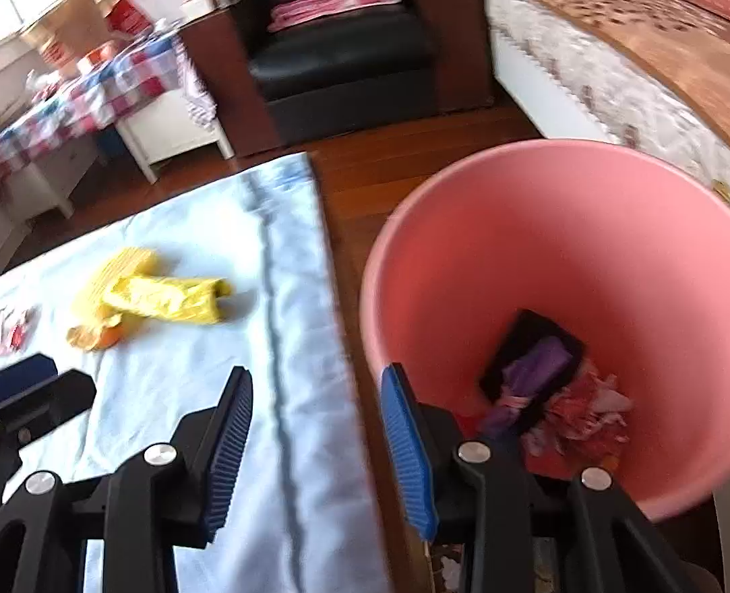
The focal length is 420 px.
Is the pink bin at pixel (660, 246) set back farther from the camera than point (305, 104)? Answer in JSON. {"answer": false}
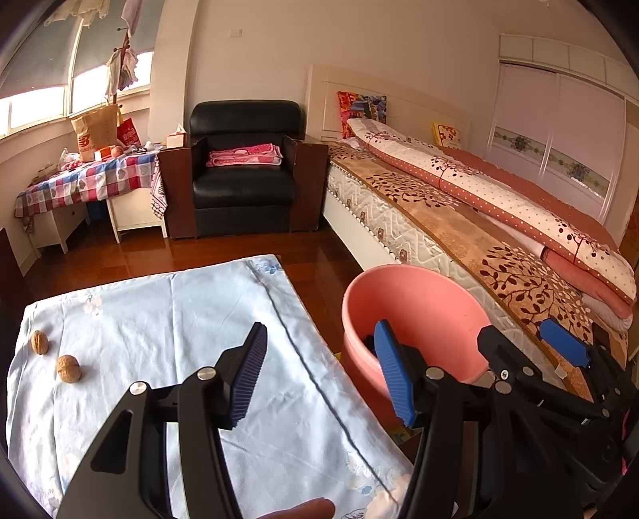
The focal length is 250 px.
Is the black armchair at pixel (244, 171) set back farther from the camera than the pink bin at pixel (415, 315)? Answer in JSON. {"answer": true}
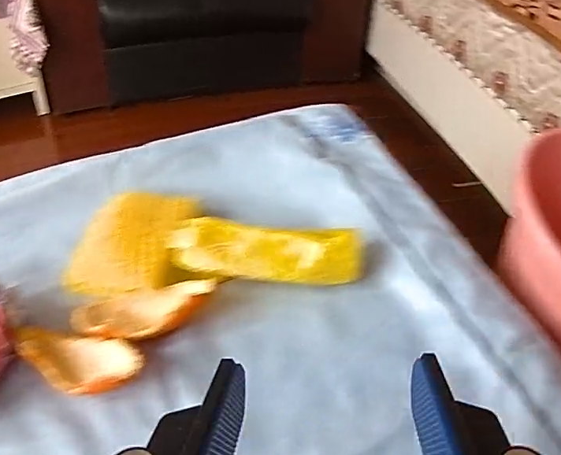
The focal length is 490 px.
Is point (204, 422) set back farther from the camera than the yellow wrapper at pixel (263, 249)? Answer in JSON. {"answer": false}
